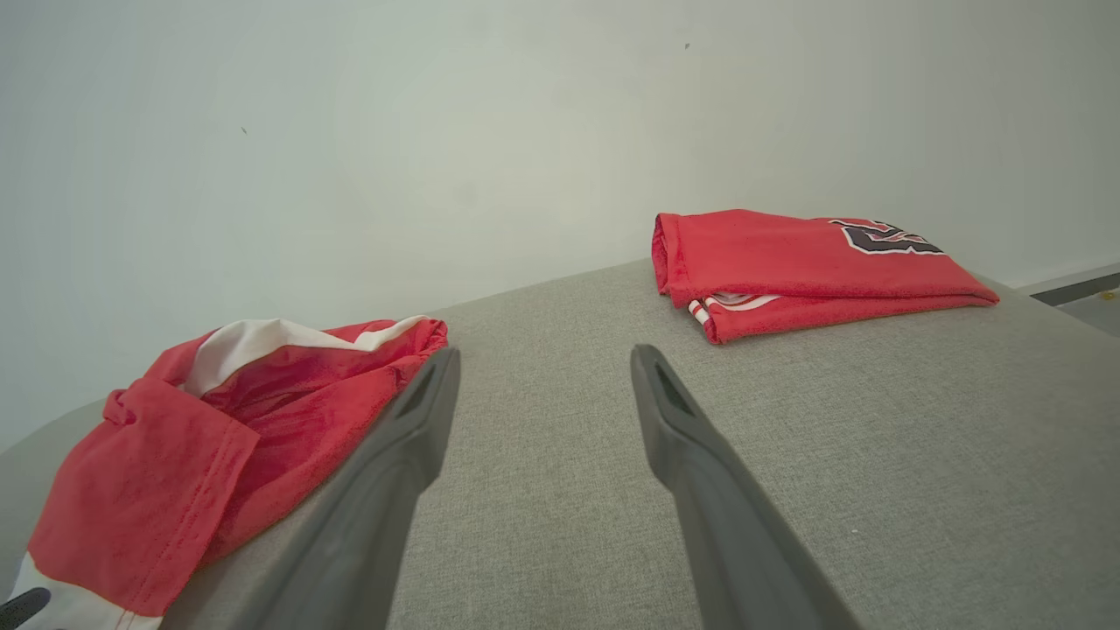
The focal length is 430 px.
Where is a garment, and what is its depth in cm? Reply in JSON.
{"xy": [277, 430], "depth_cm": 26.7}
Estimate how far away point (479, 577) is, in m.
0.198
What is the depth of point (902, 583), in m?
0.160
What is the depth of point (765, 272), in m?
0.317
